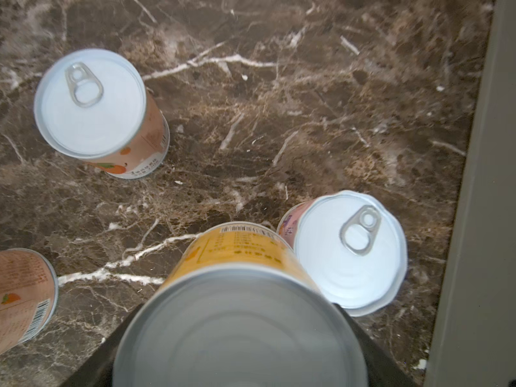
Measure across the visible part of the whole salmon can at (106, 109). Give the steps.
Actual span ≈ 7.2 cm
Edges: (84, 161), (128, 61)
Apparent span = √((128 - 84)² + (161 - 61)²) = 109 px
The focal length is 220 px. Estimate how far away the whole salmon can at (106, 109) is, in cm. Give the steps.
Distance = focal length × actual span / apparent span = 220 × 7.2 / 109 = 14.5 cm
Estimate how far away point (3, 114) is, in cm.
21.1
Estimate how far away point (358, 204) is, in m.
0.146
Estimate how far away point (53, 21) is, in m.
0.225
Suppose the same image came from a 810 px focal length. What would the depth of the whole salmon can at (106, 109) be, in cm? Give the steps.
Distance = focal length × actual span / apparent span = 810 × 7.2 / 109 = 53.5 cm
